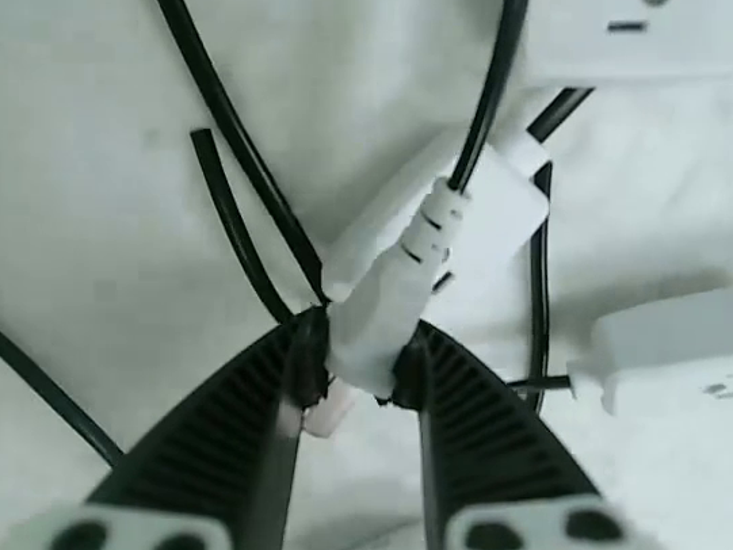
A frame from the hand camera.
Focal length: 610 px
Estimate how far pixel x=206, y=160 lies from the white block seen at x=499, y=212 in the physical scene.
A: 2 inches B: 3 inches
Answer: B
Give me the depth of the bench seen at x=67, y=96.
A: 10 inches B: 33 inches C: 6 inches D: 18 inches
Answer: C
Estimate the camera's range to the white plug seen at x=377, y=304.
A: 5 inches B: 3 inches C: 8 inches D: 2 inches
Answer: A
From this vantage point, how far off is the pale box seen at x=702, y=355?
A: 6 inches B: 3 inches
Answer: A
